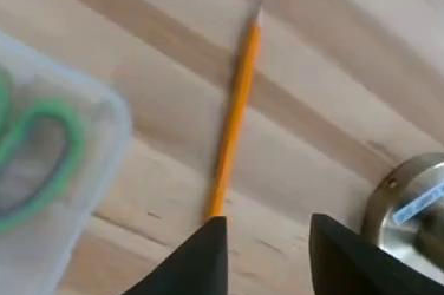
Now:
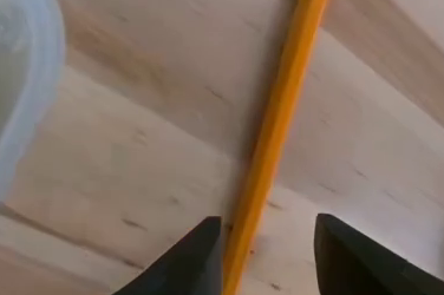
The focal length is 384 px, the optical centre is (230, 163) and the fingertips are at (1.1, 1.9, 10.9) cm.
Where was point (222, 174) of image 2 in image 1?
[200, 185]
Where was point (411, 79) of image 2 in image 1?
[302, 129]
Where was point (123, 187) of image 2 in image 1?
[148, 194]
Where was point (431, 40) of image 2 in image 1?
[310, 108]
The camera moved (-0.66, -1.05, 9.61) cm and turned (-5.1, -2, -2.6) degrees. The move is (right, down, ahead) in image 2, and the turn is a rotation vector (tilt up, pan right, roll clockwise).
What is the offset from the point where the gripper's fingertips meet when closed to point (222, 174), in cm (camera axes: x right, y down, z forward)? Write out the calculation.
Same point in image 1: (200, 185)
Lens distortion: small
With the camera's turn undone = (200, 185) rotated by (5.1, 2, 2.6) degrees = (213, 150)
Disparity in y = 150 − 174 = -24 px
Pixels from centre = 150 − 163 = -13 px
Depth = (focal length × move down − pixels from centre × move ahead) ÷ disparity = (384 × (-1.05) − (-13) × 9.61) ÷ (-24) = (-403.2 − (-124.93)) ÷ (-24) = -278.27 ÷ (-24) = 11.6 cm
Right of the camera = (x − centre x) × depth ÷ focal length = (222 − 230) × 11.6 ÷ 384 = -0.2 cm
Down from the camera = (y − centre y) × depth ÷ focal length = (174 − 163) × 11.6 ÷ 384 = 0.3 cm
Offset = (right, down, depth) − fingertips = (-0.2, 0.3, 11.6) − (1.1, 1.9, 10.9) = (-1.3, -1.6, 0.7) cm
Between the fingers? maybe
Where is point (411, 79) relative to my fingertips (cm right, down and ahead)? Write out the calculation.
Same point in image 1: (302, 129)
Lens distortion: small
With the camera's turn undone = (302, 129) rotated by (5.1, 2, 2.6) degrees = (319, 98)
Disparity in x = 319 − 411 = -92 px
Pixels from centre = 319 − 230 = 89 px
Depth = (focal length × move right − pixels from centre × move ahead) ÷ disparity = (384 × (-0.66) − 89 × 9.61) ÷ (-92) = (-253.44 − 855.29) ÷ (-92) = -1108.73 ÷ (-92) = 12.1 cm
Right of the camera = (x − centre x) × depth ÷ focal length = (411 − 230) × 12.1 ÷ 384 = 5.7 cm
Down from the camera = (y − centre y) × depth ÷ focal length = (79 − 163) × 12.1 ÷ 384 = -2.6 cm
Offset = (right, down, depth) − fingertips = (5.7, -2.6, 12.1) − (1.1, 1.9, 10.9) = (4.6, -4.5, 1.2) cm
Between the fingers? no
